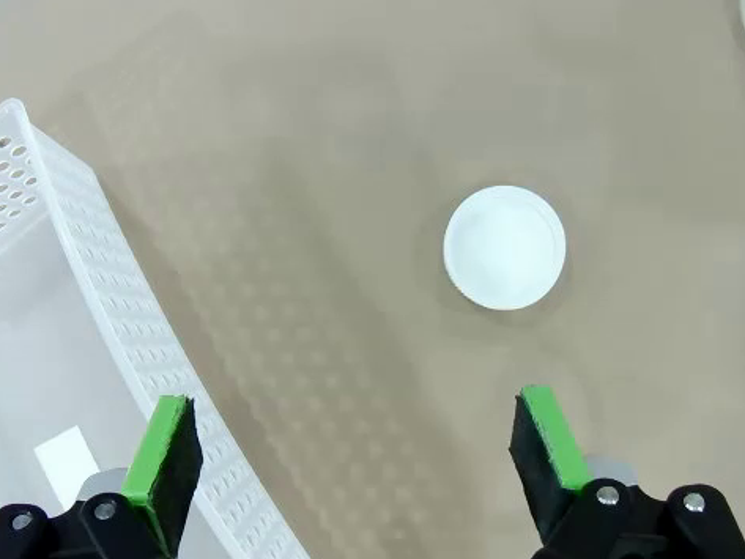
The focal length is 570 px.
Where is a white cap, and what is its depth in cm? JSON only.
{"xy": [506, 243], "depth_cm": 24.1}
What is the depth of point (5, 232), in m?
0.263
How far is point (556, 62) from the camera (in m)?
0.257
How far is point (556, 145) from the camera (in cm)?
25.2
